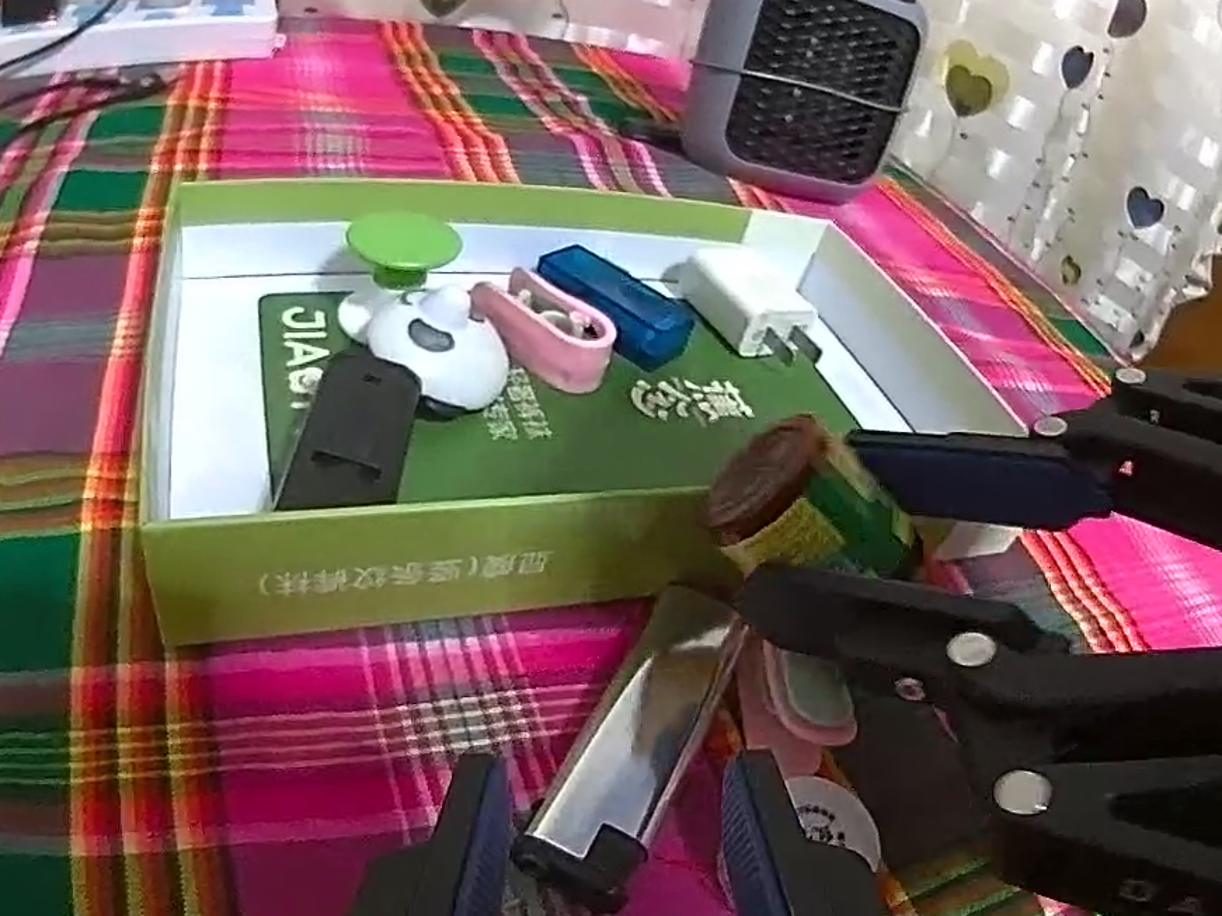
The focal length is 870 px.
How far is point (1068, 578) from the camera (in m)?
0.257
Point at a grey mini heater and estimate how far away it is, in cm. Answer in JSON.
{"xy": [806, 65], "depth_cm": 36.3}
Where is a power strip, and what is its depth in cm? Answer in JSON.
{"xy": [76, 37], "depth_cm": 34.5}
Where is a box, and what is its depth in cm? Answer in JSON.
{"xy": [385, 570], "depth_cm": 16.2}
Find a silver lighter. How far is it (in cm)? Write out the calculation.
Position in the image: (637, 745)
Edges: (588, 721), (686, 771)
Apparent size = sqrt((686 - 588)^2 + (771 - 721)^2) = 110 px
Real size: about 2.2 cm
Depth = focal length * real size / apparent size = 870 * 2.2 / 110 = 17.4 cm
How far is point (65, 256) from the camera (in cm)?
23.6
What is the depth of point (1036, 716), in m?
0.112
